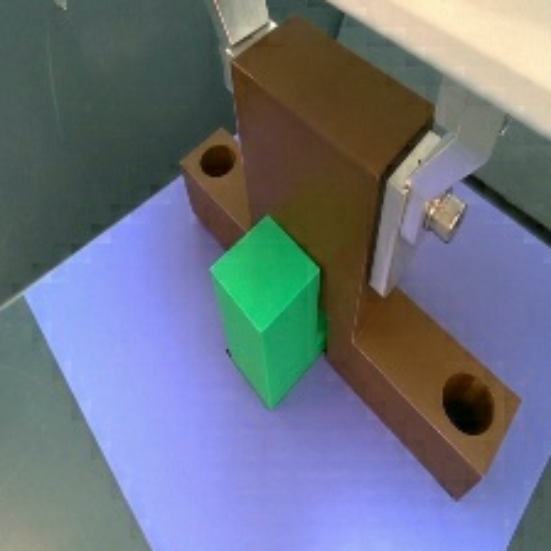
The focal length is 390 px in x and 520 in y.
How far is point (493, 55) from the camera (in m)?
0.065
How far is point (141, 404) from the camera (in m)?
0.177
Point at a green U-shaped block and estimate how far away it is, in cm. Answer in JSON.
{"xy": [266, 289], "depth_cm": 14.2}
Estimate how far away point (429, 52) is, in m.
0.072
